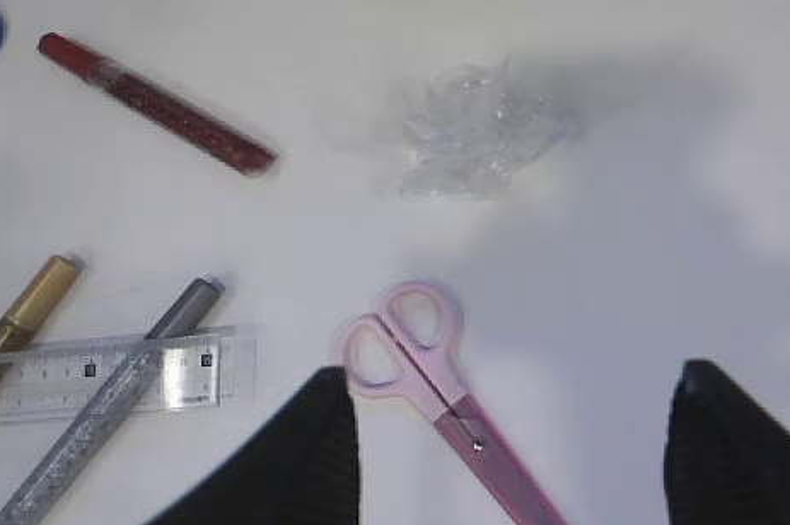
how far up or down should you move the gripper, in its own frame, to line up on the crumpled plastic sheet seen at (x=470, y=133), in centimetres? It's 4.8 centimetres down.
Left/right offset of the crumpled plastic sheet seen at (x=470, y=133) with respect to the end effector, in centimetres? Just about 1.2 centimetres left.
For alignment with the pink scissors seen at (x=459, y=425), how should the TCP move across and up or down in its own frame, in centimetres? Shift 1.6 centimetres left and 14.2 centimetres down.
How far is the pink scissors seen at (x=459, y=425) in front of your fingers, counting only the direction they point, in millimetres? 169 millimetres forward.
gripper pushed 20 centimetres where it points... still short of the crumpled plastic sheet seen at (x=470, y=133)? yes
